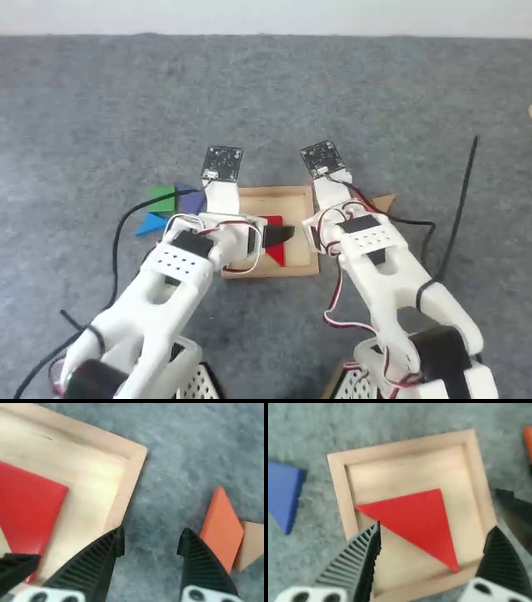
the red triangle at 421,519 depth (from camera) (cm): 14.4
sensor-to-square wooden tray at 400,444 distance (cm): 14.6
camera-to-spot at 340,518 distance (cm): 14.3
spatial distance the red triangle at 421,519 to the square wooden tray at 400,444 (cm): 6.0
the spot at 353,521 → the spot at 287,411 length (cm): 9.9
